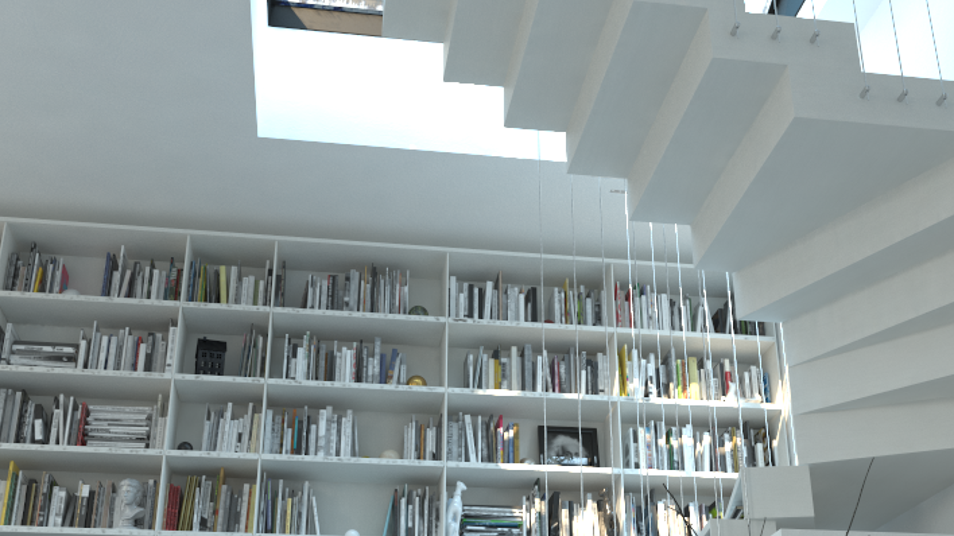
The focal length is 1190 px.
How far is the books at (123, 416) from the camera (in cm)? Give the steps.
Edges: (88, 419), (151, 415)
True span: about 29.7 cm
Apparent span = sqrt((151 - 88)^2 + (419 - 415)^2) = 63 px
Depth = focal length * true span / apparent span = 1190 * 29.7 / 63 = 561.0 cm
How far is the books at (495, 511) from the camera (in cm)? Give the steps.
Edges: (462, 511), (521, 512)
True span: about 28.3 cm
Apparent span = sqrt((521 - 462)^2 + (512 - 511)^2) = 59 px
Depth = focal length * true span / apparent span = 1190 * 28.3 / 59 = 570.8 cm
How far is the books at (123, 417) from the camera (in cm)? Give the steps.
Edges: (88, 419), (150, 417)
True span: about 29.0 cm
Apparent span = sqrt((150 - 88)^2 + (419 - 417)^2) = 62 px
Depth = focal length * true span / apparent span = 1190 * 29.0 / 62 = 556.6 cm
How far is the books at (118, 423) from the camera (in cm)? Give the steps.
Edges: (87, 422), (150, 422)
True span: about 29.7 cm
Apparent span = 150 - 87 = 63 px
Depth = focal length * true span / apparent span = 1190 * 29.7 / 63 = 561.0 cm
